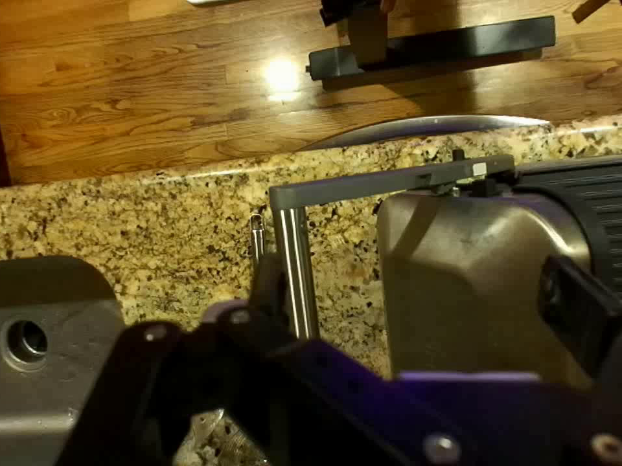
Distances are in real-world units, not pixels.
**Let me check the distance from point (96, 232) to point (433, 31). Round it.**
roughly 118 cm

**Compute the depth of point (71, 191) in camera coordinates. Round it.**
roughly 62 cm

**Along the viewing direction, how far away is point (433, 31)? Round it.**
roughly 141 cm

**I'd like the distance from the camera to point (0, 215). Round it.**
roughly 64 cm

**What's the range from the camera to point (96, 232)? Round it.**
roughly 62 cm

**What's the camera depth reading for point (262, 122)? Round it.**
roughly 155 cm

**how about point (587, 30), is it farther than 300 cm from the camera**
no

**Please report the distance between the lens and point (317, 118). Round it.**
roughly 152 cm

